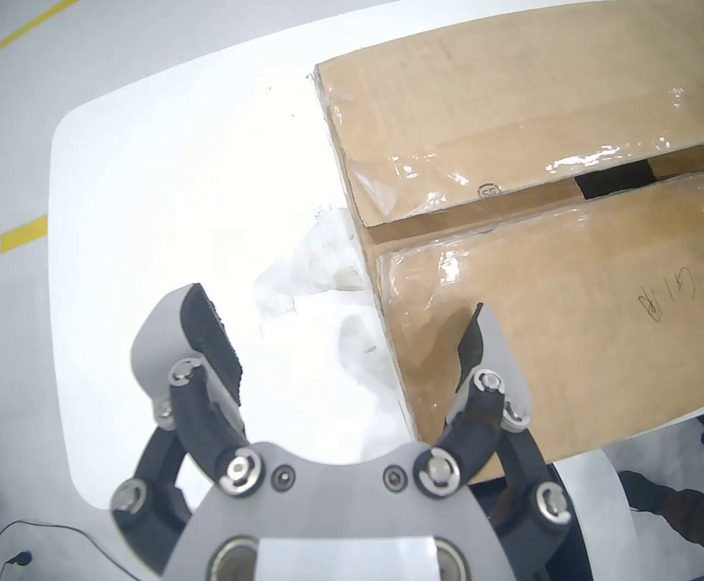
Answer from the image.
how far is it the surface at 411,50 to the surface at 436,98
No need to be exact. -> Looks like 0.04 m.
In this picture, how far from the camera is the surface at 421,384? No need to be exact. -> That's 0.12 m.
Give me the direct distance from the surface at 567,259 to the surface at 391,20. No need to be exact. -> Roughly 0.40 m.
